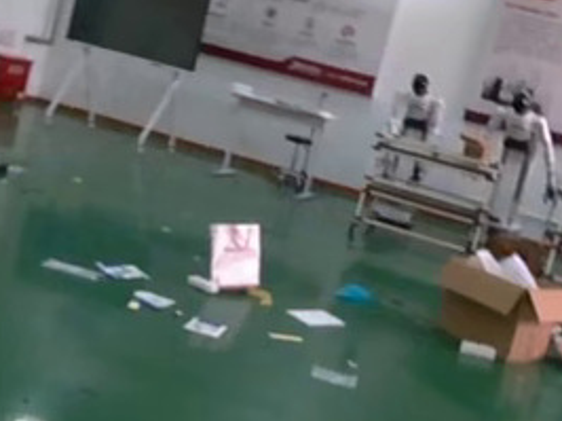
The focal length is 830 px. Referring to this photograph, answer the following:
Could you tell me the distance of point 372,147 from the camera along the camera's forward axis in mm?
6389

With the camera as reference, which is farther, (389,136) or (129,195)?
(389,136)

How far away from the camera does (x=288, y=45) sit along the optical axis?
7.239 m

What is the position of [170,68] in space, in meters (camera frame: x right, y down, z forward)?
(-0.995, -1.286, 7.539)

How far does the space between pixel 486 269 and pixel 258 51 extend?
3.926m

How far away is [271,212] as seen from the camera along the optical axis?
605.0 centimetres

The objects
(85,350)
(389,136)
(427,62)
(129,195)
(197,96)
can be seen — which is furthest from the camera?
(197,96)

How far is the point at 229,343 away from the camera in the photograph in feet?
11.444

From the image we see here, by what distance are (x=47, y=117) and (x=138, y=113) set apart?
84.2 cm

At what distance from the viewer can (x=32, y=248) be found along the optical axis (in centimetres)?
407.8

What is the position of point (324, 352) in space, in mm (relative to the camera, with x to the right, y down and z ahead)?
(193, 613, 3653)

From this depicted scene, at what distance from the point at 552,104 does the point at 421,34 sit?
1.241 metres

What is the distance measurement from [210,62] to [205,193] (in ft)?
5.872

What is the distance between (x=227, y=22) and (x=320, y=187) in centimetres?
172.3

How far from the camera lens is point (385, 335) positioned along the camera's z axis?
402.9 cm

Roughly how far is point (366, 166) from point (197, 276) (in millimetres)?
3094

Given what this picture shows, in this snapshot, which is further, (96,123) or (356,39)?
(96,123)

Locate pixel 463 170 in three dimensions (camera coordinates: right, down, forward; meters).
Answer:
(1.348, -0.297, 6.024)

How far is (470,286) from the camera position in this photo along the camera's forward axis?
13.279 ft

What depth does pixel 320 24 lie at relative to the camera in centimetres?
713.6

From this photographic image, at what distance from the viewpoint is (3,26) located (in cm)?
801.4

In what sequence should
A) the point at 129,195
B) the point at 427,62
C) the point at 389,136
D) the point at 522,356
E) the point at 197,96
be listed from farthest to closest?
the point at 197,96, the point at 427,62, the point at 389,136, the point at 129,195, the point at 522,356

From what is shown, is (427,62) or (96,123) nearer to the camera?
(427,62)
